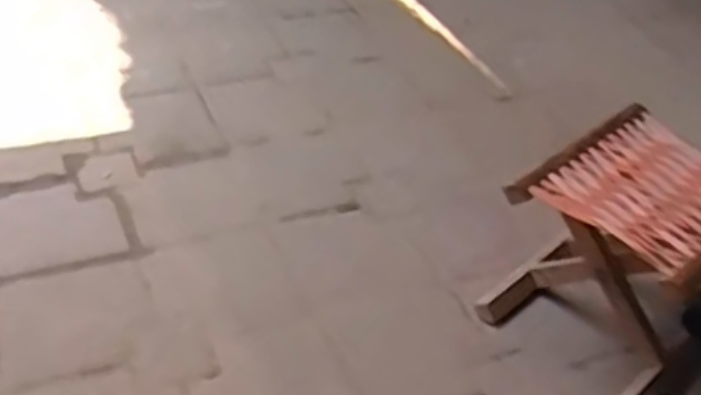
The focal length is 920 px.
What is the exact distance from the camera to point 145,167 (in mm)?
1524

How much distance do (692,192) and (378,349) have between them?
467 millimetres

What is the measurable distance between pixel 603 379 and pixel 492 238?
1.059 ft

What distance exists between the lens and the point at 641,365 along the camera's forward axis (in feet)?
4.09

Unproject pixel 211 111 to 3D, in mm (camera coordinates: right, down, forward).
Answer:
(-250, -154, 1657)

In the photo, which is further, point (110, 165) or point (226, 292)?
point (110, 165)

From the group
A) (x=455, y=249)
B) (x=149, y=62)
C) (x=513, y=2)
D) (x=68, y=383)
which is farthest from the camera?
(x=513, y=2)

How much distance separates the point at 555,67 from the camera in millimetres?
1955

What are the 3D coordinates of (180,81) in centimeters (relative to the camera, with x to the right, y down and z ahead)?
(-32.1, -21.8, 173.7)

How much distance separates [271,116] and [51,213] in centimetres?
44.6

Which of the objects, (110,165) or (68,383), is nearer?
(68,383)

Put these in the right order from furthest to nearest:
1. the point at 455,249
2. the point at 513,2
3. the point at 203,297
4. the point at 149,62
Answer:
the point at 513,2 → the point at 149,62 → the point at 455,249 → the point at 203,297

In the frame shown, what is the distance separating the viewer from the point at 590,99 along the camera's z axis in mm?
1852

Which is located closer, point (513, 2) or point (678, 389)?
point (678, 389)

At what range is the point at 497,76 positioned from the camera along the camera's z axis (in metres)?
1.89

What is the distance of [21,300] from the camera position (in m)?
1.27

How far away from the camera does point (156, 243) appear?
1.37m

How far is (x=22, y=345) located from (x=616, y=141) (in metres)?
0.85

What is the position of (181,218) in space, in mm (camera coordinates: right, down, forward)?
(-260, 32, 1416)

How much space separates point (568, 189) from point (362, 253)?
1.142ft

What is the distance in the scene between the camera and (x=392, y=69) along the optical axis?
6.088ft

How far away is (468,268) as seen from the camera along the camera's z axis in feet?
4.65

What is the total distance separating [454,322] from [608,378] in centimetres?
22.1
